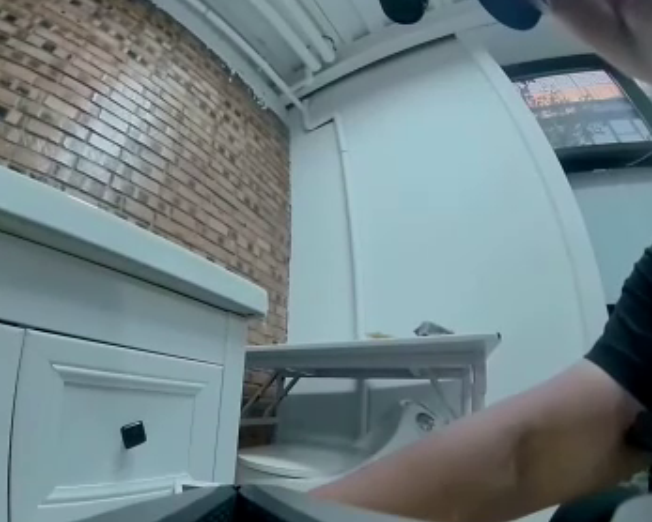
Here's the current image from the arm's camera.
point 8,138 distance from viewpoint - 454 mm
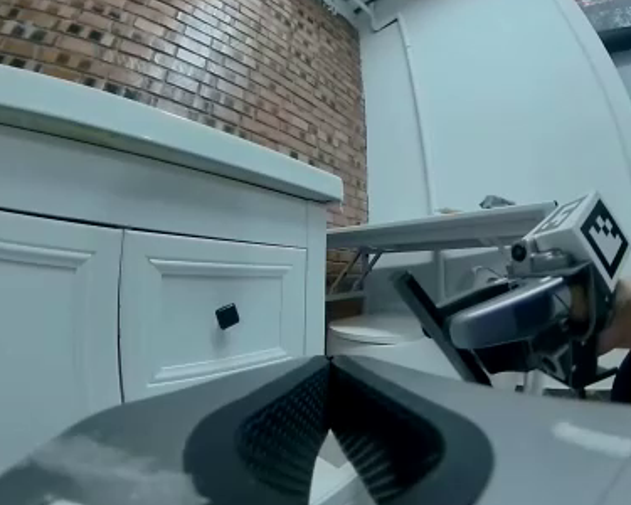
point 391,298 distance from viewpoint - 1202 mm
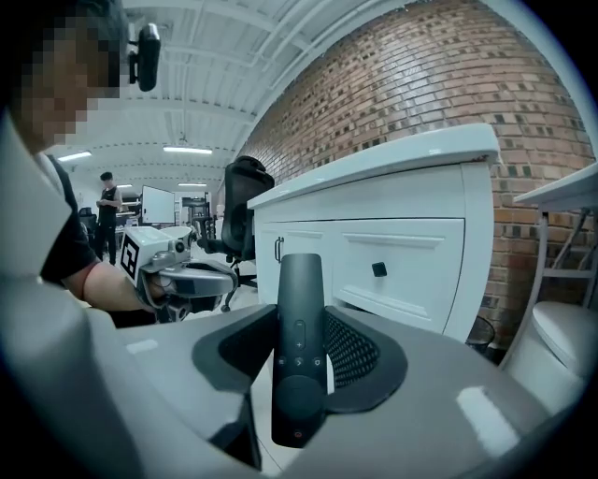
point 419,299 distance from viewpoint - 209 mm
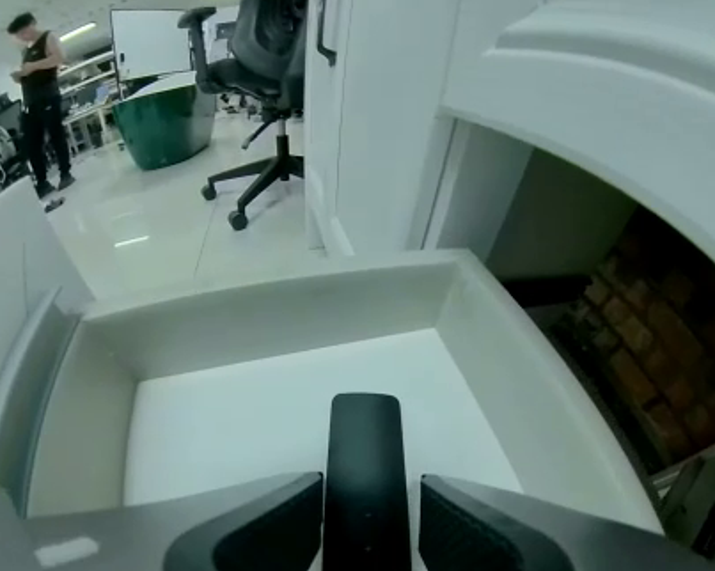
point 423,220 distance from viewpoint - 177 mm
